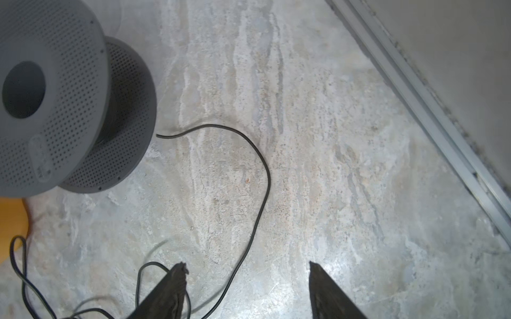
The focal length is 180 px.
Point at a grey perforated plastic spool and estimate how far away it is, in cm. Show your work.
Position in the image: (114, 157)
Endpoints: (96, 191), (138, 56)
Span in pixels = √((138 − 96)² + (191 − 56)²) = 141 px
True span ≈ 17.4 cm
Distance = focal length × true span / span in pixels = 180 × 17.4 / 141 = 22.2 cm
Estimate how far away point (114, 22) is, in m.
0.246
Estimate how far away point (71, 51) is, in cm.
16.9
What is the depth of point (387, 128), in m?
0.186
